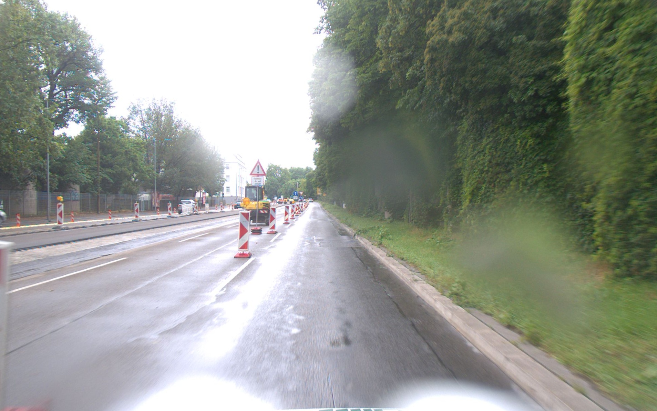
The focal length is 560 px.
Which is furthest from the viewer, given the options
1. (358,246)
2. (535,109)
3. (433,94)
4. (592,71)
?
(358,246)

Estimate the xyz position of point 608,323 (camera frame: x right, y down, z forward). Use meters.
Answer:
(2.97, 1.18, 5.86)

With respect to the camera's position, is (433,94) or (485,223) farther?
(433,94)

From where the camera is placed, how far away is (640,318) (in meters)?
5.88

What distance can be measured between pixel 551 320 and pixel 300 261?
9403 mm

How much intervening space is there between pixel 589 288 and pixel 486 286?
171cm

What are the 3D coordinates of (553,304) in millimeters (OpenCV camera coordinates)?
(2782, 1162, 6863)

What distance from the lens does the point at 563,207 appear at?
13.2m

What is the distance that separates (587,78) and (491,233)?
7.01 m

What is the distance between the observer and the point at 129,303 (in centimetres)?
842

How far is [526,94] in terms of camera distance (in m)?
12.9

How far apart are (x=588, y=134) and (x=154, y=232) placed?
23641 mm

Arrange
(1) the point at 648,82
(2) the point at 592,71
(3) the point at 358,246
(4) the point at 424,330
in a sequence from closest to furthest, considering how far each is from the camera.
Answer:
(4) the point at 424,330 → (1) the point at 648,82 → (2) the point at 592,71 → (3) the point at 358,246

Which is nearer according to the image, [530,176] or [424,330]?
[424,330]

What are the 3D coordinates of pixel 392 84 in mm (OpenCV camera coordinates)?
(2551, -4596, 22140)

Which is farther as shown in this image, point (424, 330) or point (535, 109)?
point (535, 109)

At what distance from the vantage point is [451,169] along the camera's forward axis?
19.3 metres

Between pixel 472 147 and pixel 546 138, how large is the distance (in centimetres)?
251

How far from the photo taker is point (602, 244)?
28.1 ft

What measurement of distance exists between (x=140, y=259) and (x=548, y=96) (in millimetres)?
11174

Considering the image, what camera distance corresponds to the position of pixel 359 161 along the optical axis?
57.2m

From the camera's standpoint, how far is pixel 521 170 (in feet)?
45.1

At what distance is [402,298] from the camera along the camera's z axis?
30.9 ft
